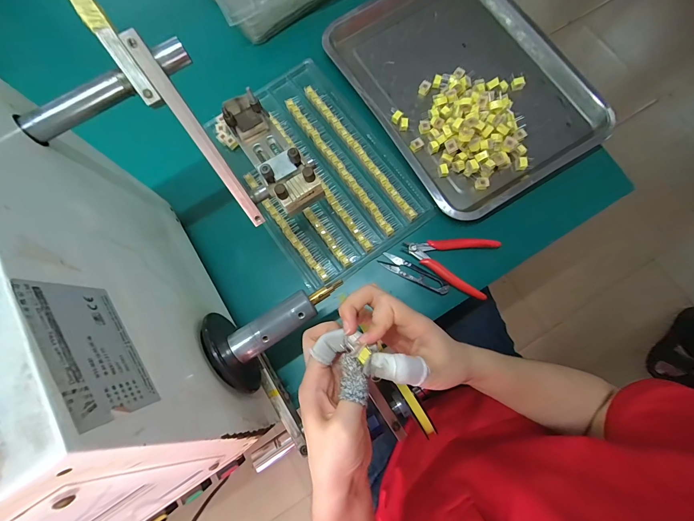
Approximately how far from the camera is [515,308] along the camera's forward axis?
1.190m

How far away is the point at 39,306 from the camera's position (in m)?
0.155

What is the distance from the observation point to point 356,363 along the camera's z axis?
241 mm

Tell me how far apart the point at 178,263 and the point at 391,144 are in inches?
12.43

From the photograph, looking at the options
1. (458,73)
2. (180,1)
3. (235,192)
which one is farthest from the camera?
(180,1)

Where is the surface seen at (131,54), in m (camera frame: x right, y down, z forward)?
(-0.155, -0.148, 0.229)

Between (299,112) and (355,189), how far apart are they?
148 millimetres

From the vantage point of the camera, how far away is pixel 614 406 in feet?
0.980

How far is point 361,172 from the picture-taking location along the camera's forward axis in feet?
1.522

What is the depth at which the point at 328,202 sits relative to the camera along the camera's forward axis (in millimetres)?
449

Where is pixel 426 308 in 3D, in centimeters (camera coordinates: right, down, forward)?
(10.7, 6.5, 42.9)

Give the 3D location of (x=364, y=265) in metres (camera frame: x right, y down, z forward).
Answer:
(0.024, 0.008, 0.438)

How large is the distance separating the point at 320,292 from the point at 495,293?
1065 mm

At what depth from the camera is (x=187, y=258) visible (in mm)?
385

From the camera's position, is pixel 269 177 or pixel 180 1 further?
pixel 180 1

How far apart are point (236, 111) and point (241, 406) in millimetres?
278

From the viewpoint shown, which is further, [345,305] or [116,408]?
[345,305]

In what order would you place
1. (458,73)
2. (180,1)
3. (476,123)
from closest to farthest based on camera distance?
1. (476,123)
2. (458,73)
3. (180,1)

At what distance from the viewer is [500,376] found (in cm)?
30.5

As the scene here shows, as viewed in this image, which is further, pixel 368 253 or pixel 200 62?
pixel 200 62

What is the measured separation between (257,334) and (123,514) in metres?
0.242

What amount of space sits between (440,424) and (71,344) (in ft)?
1.417

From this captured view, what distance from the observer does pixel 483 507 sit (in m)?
0.264
